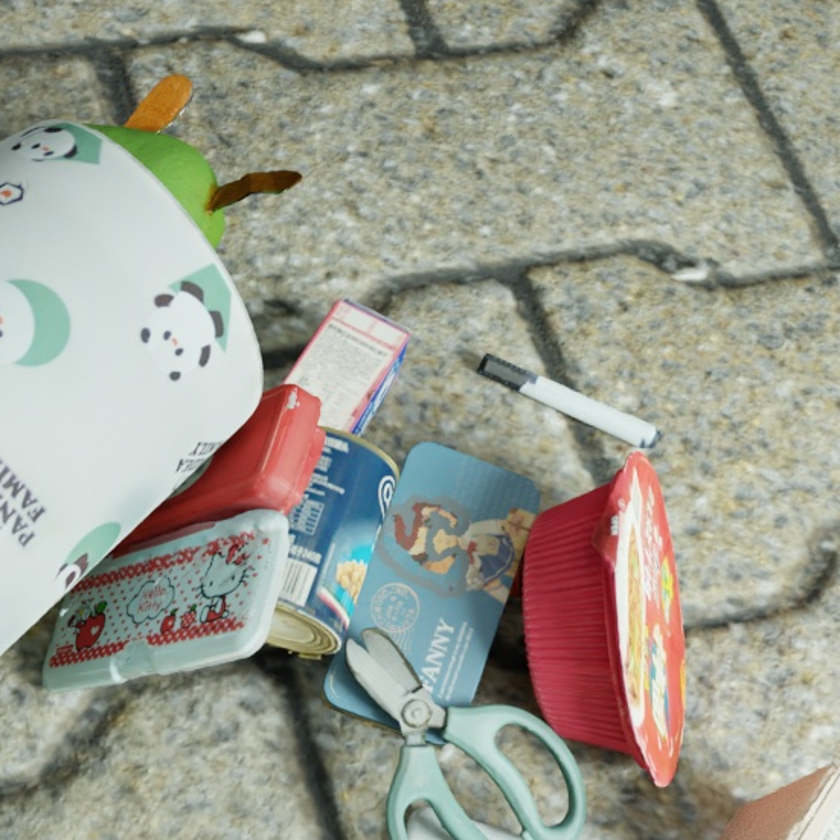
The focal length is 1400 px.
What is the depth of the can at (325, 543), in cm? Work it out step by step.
Edge pixels: (363, 439), (291, 652)
Physical span across the view ≈ 12.6 cm
Apparent span = sqrt((363 - 291)^2 + (652 - 439)^2) = 225 px
Distance from the camera = focal length * physical span / apparent span = 1400 * 12.6 / 225 = 78.4 cm
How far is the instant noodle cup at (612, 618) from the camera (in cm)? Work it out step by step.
Edge pixels: (631, 453), (667, 786)
Physical span across the view ≈ 19.4 cm
Apparent span = sqrt((667 - 631)^2 + (786 - 453)^2) = 335 px
Distance from the camera = focal length * physical span / apparent span = 1400 * 19.4 / 335 = 81.1 cm
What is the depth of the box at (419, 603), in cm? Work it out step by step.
Edge pixels: (481, 459), (383, 725)
Physical span across the view ≈ 16.8 cm
Apparent span = sqrt((481 - 383)^2 + (725 - 459)^2) = 283 px
Distance from the camera = focal length * physical span / apparent span = 1400 * 16.8 / 283 = 83.1 cm
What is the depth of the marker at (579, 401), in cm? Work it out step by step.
Edge pixels: (480, 361), (657, 441)
Physical span across the view ≈ 13.2 cm
Apparent span = sqrt((657 - 480)^2 + (441 - 361)^2) = 194 px
Distance from the camera = focal length * physical span / apparent span = 1400 * 13.2 / 194 = 95.3 cm
